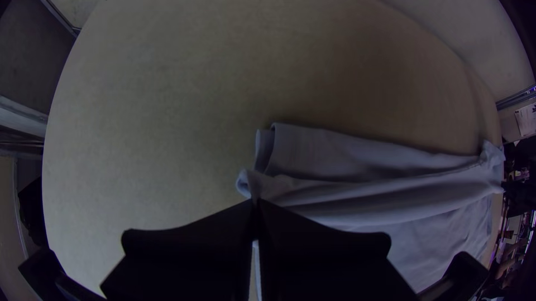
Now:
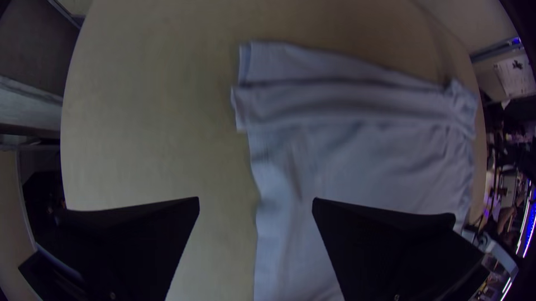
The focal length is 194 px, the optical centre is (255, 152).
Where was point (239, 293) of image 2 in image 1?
out of view
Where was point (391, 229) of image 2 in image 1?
on the gripper
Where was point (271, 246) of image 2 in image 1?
out of view
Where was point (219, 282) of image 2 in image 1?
out of view
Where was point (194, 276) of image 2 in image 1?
out of view
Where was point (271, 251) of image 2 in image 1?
out of view
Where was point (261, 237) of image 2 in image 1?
out of view
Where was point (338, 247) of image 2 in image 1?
on the gripper
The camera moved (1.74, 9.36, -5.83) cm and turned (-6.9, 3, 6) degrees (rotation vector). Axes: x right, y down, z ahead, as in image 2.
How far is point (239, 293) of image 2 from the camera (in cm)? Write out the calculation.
In image 1: out of view, so can't triangulate
Estimated depth ≈ 20.4 cm
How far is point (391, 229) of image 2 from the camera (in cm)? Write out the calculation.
In image 1: it moves with the camera, so can't triangulate
Estimated depth ≈ 4.6 cm
